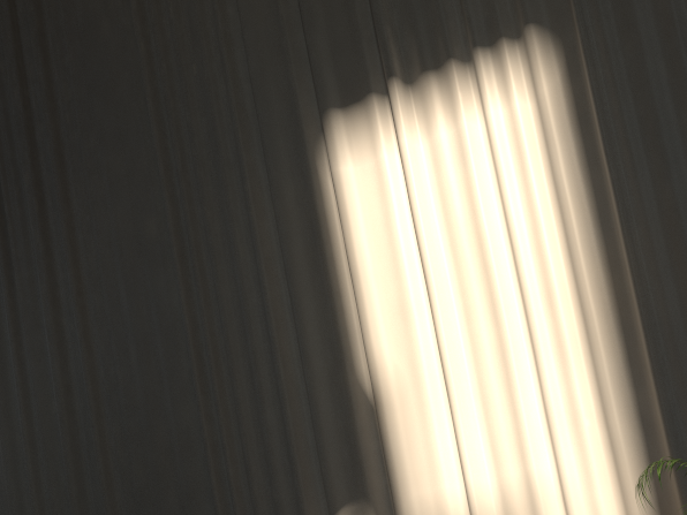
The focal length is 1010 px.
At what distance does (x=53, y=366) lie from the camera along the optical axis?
8835 millimetres

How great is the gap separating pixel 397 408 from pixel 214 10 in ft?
11.5

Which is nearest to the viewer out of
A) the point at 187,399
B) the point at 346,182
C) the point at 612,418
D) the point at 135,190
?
the point at 612,418

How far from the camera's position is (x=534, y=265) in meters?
6.81

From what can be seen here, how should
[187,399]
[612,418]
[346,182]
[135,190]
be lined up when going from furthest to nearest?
[135,190] → [187,399] → [346,182] → [612,418]

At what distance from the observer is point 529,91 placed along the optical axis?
7071 millimetres

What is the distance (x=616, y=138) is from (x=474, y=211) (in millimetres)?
1032

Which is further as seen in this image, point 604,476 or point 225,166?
point 225,166

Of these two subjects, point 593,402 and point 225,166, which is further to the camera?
point 225,166

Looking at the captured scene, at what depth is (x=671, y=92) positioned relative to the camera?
6.55 meters

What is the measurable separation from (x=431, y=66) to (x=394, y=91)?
0.31 m

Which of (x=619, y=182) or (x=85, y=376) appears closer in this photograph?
(x=619, y=182)

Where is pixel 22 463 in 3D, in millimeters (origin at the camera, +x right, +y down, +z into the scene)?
(-2900, 1845, 9041)

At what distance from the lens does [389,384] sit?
7203 mm

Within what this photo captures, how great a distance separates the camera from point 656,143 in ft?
21.4

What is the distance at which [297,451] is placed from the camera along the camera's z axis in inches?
295

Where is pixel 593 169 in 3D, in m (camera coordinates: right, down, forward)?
(1.62, -0.55, 6.74)

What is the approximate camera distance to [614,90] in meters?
6.73

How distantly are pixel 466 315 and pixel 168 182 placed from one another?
2.86 metres

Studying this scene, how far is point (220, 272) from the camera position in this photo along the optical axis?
319 inches

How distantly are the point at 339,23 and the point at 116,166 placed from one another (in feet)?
7.52

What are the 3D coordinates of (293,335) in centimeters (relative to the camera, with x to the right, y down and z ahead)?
(-38, 60, 778)

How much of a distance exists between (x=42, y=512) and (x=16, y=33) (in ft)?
14.0
